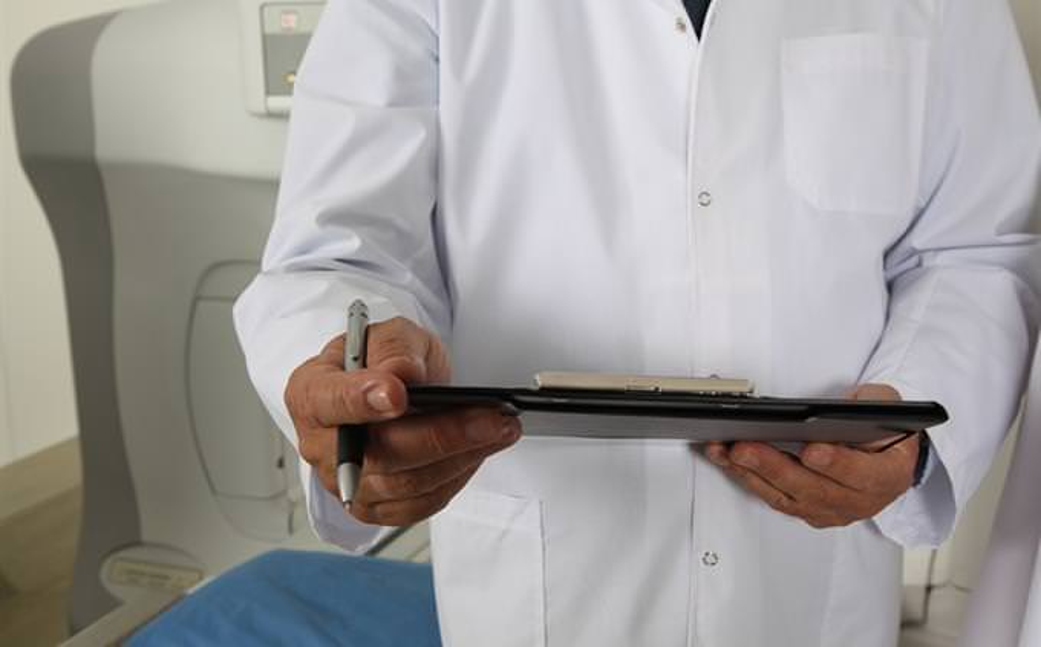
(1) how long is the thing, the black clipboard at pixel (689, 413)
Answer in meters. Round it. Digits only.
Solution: 0.33
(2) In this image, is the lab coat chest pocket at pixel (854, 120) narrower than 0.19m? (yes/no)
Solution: yes
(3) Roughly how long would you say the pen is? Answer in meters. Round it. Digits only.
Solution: 0.13
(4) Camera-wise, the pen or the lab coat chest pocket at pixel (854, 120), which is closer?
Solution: pen
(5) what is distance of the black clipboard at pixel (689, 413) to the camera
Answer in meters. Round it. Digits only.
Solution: 1.01
